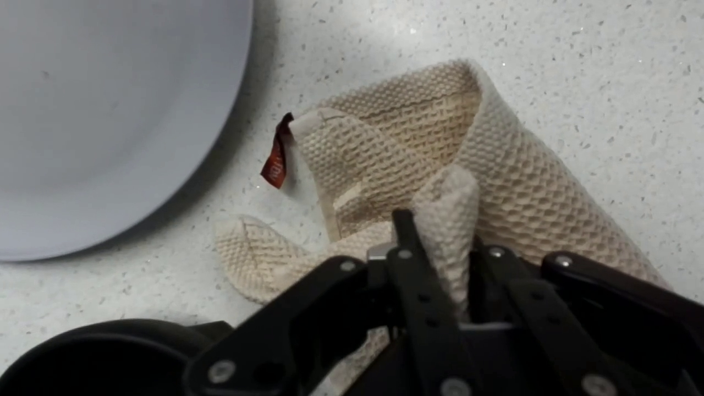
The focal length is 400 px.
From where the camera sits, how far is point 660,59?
20.5 cm

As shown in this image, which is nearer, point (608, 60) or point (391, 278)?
point (391, 278)

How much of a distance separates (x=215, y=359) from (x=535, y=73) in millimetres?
198

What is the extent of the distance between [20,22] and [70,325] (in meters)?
0.16

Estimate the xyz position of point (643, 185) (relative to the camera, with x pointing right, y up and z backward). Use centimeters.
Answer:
(15.3, 0.7, -21.4)

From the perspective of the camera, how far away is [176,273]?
0.732 ft

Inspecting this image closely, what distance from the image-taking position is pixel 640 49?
0.20 meters

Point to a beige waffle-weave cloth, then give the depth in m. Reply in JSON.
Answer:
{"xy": [539, 198], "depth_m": 0.154}

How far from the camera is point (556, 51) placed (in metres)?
0.20

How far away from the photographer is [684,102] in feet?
0.68

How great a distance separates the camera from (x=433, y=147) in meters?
0.18

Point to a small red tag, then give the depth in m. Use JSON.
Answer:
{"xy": [277, 160], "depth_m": 0.208}

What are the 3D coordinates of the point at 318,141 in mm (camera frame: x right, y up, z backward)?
(-16, 24, -174)

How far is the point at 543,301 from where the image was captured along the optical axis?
9.8cm

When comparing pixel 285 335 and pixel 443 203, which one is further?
pixel 443 203

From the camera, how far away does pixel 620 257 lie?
0.15m

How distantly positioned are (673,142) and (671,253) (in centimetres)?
6.0

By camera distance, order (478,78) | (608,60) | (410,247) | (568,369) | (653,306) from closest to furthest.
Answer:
(568,369), (653,306), (410,247), (478,78), (608,60)

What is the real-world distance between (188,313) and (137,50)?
14.2 cm
